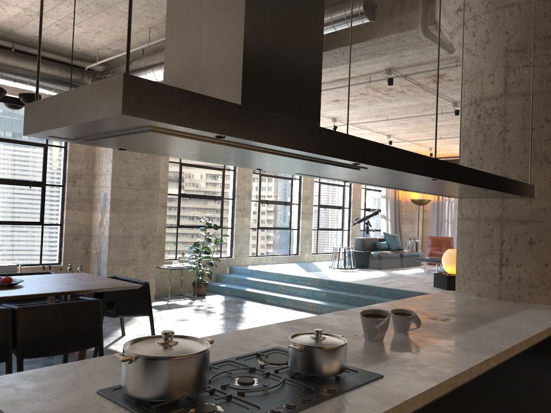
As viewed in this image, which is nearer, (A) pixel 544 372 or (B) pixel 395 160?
(B) pixel 395 160

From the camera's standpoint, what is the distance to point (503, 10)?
3712 mm

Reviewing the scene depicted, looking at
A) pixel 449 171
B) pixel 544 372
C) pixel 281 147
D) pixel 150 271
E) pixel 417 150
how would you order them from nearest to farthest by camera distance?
pixel 281 147
pixel 449 171
pixel 544 372
pixel 150 271
pixel 417 150

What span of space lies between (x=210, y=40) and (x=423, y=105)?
8090 millimetres

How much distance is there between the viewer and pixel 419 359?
1.98 metres

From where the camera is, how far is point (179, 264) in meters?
8.86

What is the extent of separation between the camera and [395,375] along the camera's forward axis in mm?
1759

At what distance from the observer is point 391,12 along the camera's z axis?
4.79 meters

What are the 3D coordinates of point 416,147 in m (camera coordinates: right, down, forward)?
(3.94, -1.65, 13.82)

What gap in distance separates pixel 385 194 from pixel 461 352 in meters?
13.2

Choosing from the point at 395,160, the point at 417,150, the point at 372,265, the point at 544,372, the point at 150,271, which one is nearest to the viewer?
the point at 395,160

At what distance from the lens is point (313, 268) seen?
1084 cm

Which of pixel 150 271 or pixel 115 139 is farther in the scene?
pixel 150 271

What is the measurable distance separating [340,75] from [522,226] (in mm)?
4296

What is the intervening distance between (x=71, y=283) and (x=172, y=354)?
3999 millimetres

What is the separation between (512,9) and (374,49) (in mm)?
1688

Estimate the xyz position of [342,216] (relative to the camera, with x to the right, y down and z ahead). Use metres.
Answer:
(1.87, 0.28, 13.74)

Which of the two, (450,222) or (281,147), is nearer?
(281,147)

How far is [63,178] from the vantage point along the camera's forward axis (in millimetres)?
7915

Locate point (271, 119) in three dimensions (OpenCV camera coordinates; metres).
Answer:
(-0.01, -0.25, 1.41)

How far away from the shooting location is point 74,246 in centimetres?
799

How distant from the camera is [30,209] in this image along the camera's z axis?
24.8 ft

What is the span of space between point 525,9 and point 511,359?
2.66 meters
